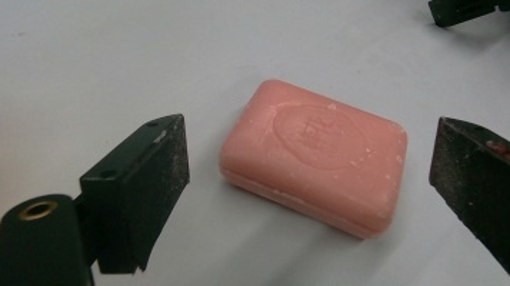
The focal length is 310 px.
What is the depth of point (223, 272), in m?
0.13
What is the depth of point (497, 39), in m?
0.24
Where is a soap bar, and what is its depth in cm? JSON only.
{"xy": [315, 155], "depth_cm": 13.1}
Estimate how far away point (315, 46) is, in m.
0.21
